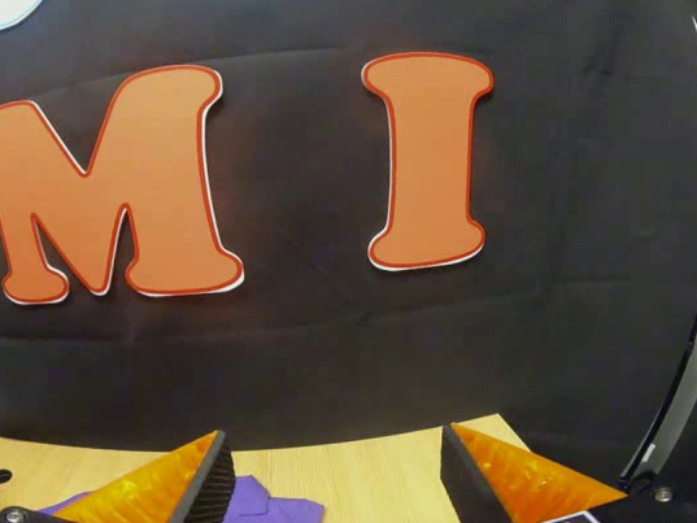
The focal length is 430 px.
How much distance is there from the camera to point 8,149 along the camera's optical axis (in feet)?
1.189

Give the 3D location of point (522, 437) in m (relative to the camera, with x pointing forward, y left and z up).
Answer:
(0.714, -0.356, -0.399)

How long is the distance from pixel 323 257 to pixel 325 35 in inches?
11.70

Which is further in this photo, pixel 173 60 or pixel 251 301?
pixel 251 301

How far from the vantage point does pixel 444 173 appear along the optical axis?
48.2 centimetres

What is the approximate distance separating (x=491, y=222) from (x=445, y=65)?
235mm

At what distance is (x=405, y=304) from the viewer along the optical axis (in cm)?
55.4

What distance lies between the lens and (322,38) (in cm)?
39.6

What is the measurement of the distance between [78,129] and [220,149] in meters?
0.176

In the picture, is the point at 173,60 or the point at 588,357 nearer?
the point at 173,60

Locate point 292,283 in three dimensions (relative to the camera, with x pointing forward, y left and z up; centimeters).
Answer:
(50.9, 6.9, -3.1)

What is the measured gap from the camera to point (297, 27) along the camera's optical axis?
387mm

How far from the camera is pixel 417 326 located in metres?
0.576

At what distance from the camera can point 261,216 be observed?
46.4cm

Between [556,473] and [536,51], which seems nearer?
[556,473]

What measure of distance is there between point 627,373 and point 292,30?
831 mm

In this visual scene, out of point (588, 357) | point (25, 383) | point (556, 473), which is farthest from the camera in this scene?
point (588, 357)

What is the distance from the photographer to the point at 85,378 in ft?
1.724

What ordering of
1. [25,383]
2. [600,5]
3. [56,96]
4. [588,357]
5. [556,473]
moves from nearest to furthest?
1. [556,473]
2. [56,96]
3. [600,5]
4. [25,383]
5. [588,357]

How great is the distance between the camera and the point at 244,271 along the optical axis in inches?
19.21

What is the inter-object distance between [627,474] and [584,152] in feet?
2.827

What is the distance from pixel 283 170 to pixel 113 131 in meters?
0.203

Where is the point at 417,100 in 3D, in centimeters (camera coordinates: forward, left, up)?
(44.0, -8.1, 20.9)
